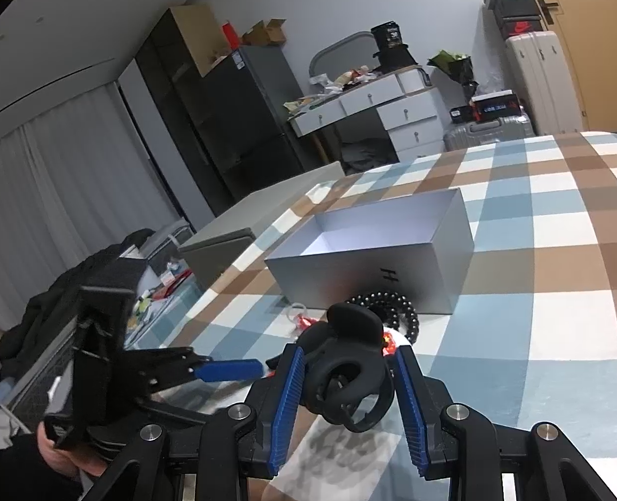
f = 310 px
Of the spot at pixel [221, 125] and the spot at pixel [452, 447], the one nearer the lens is the spot at pixel [452, 447].
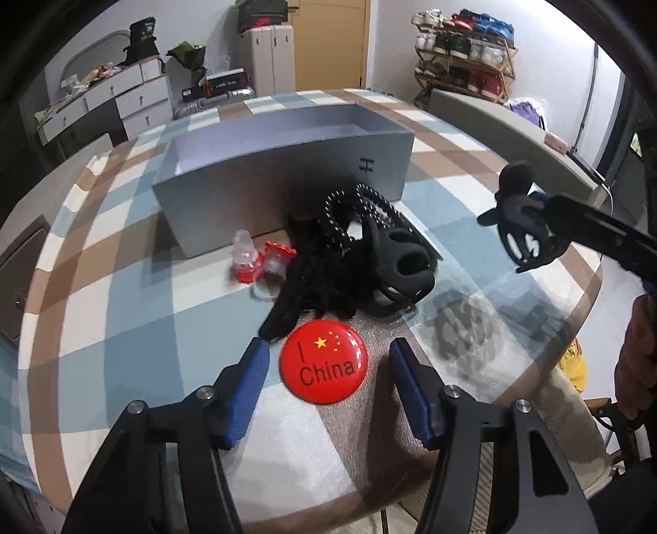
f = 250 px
Of the spot at pixel [353, 140] and the spot at pixel [138, 143], the one nearer the lens is the spot at pixel [353, 140].
